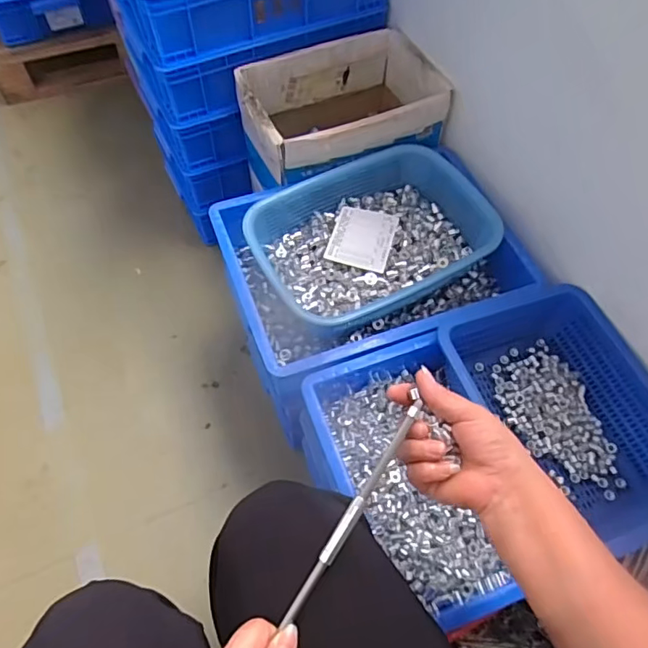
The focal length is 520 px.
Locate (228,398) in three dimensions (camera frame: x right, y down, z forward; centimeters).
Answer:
(-17.8, 13.8, 97.3)

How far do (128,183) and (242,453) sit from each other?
28.64 inches

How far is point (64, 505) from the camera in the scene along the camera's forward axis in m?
0.860

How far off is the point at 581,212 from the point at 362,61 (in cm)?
48.4

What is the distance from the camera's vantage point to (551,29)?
627 mm

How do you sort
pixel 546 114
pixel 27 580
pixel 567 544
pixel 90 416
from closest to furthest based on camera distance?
pixel 567 544 → pixel 546 114 → pixel 27 580 → pixel 90 416

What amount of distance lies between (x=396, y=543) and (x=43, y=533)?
0.593 metres

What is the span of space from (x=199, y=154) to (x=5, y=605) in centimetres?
79.3

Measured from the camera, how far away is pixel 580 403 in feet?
2.347

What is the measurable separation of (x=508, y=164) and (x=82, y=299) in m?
0.844

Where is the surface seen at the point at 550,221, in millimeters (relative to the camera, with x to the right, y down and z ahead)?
(323, -146, 745)

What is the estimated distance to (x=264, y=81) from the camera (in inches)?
34.19

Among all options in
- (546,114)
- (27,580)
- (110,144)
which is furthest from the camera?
(110,144)

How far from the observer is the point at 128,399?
962mm

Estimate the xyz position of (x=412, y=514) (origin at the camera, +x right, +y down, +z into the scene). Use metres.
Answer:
(0.106, 0.230, 0.630)

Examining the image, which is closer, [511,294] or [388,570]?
[388,570]

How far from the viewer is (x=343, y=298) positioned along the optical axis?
732 millimetres

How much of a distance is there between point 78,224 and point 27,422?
46.2cm

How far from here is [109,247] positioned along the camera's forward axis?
1136 mm

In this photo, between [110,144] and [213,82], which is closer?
[213,82]

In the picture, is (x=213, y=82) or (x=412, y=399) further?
(x=213, y=82)

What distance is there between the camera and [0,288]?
1.072m

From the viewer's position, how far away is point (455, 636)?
0.679m
